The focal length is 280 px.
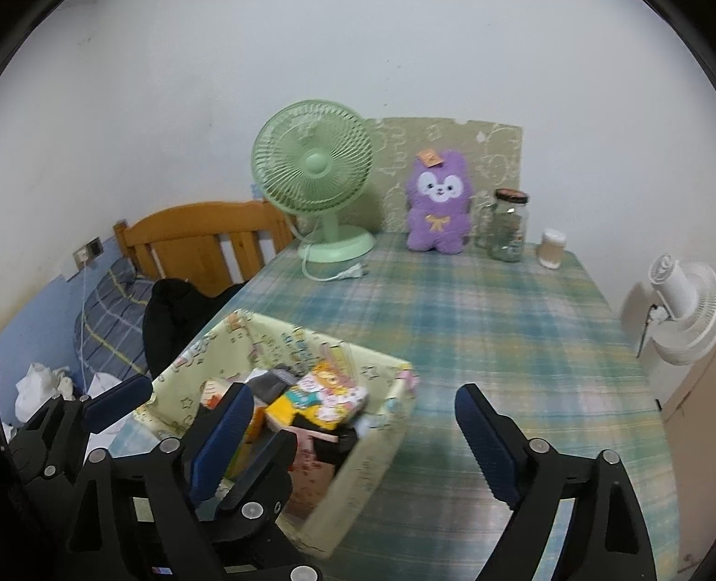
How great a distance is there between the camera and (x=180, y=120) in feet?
2.053

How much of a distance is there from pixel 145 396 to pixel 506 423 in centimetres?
19.1

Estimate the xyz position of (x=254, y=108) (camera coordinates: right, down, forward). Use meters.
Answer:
(-0.257, -0.468, 0.580)

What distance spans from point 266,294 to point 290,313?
3.40 inches

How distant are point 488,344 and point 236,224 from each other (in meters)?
0.718

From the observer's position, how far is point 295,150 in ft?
1.388

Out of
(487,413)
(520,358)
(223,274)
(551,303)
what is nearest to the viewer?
(487,413)

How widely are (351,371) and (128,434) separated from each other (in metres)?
0.312

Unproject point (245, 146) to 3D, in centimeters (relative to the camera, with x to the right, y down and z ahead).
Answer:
(-29.3, -38.7, 64.1)

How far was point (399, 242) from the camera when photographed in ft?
2.044

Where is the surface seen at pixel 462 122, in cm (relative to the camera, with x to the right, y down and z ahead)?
(22.2, -36.2, 50.0)

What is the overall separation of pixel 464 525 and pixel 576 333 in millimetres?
320

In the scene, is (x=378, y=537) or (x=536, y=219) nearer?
(x=378, y=537)

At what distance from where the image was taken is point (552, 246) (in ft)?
1.533

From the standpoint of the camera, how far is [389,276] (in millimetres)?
505

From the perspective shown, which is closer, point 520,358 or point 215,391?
point 215,391

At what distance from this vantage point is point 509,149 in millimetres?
499

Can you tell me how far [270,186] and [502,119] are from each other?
494 mm

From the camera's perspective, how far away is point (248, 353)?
0.292 meters

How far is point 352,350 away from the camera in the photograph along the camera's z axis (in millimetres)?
222

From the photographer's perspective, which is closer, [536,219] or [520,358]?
[520,358]

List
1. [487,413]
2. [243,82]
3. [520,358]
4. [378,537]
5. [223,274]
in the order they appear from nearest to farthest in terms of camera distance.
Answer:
[487,413] → [378,537] → [520,358] → [243,82] → [223,274]

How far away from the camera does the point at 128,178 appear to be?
78.6 centimetres
